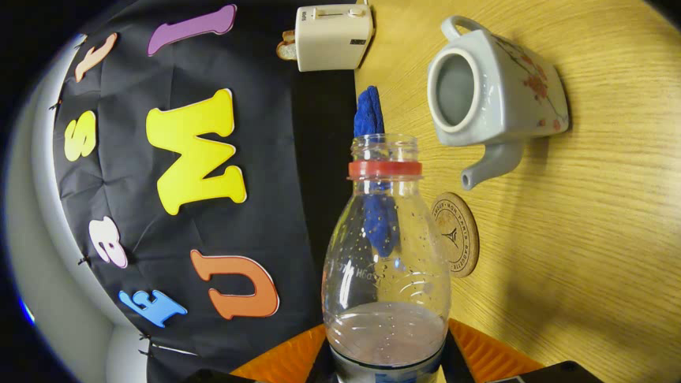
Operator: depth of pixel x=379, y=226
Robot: about 9.0 cm
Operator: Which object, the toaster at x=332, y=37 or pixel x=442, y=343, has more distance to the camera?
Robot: the toaster at x=332, y=37
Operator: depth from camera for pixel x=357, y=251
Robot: about 9.1 cm
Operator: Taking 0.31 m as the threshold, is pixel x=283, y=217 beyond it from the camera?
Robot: yep
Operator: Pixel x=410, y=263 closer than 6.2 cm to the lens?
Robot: nope
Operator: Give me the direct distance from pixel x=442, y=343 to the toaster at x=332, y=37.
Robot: about 51.2 cm
